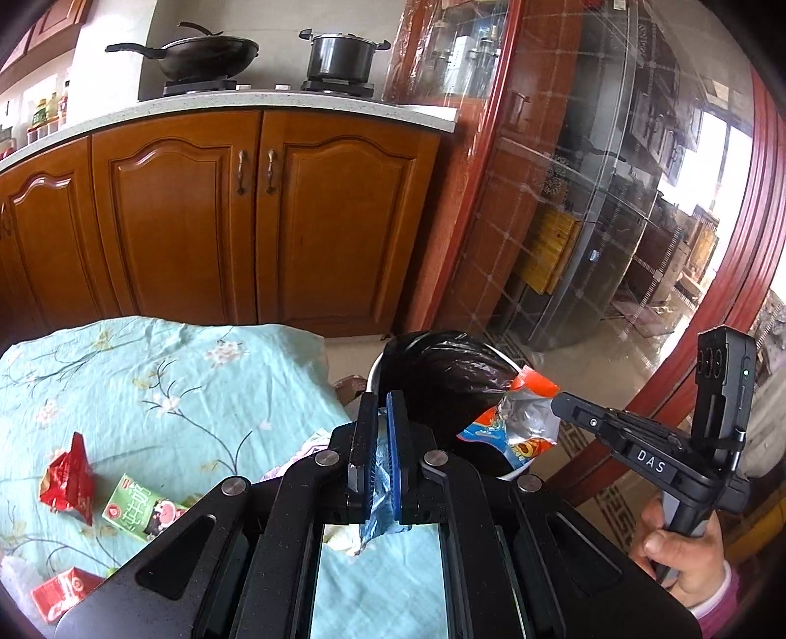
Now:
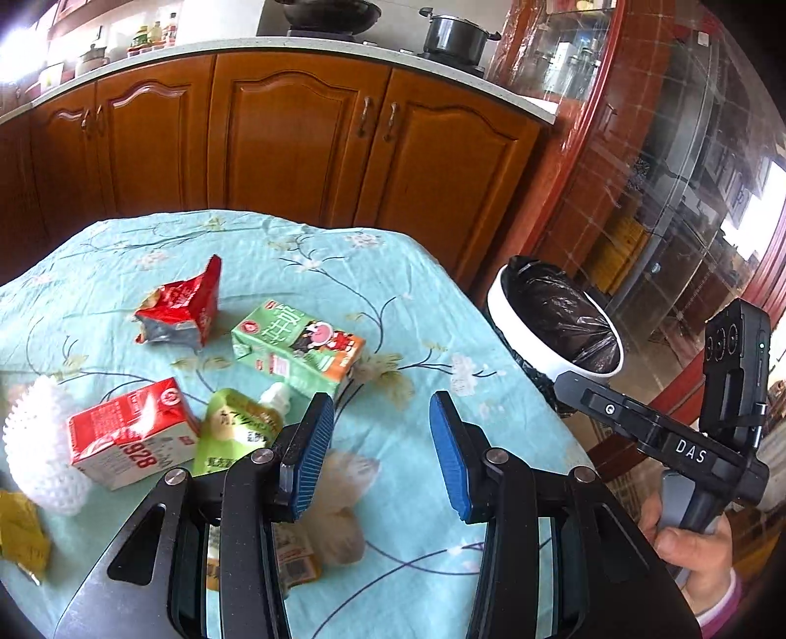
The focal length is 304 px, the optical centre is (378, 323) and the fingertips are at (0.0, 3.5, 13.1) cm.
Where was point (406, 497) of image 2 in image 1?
out of view
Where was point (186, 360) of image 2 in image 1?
[87, 529]
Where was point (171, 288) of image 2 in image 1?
[55, 467]
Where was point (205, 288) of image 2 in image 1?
[74, 473]
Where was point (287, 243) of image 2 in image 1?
[149, 378]
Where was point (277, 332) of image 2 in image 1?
[134, 514]
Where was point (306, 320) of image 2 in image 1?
[153, 500]
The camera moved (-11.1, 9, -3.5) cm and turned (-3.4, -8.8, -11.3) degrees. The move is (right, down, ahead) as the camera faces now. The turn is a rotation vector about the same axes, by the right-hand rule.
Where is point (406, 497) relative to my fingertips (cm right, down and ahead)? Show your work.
Match in image 1: out of view, so can't triangulate
Estimated depth: about 16.8 cm
Right of the camera: about 1.8 cm
Down from the camera: about 10.9 cm
From the fingertips = (right, down, depth) - fingertips = (1.8, 10.9, 16.8) - (0.0, 3.5, 13.1) = (1.8, 7.4, 3.7) cm
Would closing now pinch that exact spot? no
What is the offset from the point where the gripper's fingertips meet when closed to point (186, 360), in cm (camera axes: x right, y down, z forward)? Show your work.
Match in image 1: (87, 529)
Lens distortion: too large to triangulate
Estimated depth: about 19.9 cm
Right of the camera: about -14.7 cm
Down from the camera: about 2.9 cm
From the fingertips = (right, down, depth) - fingertips = (-14.7, 2.9, 19.9) - (0.0, 3.5, 13.1) = (-14.7, -0.6, 6.8) cm
Would closing now pinch that exact spot? no
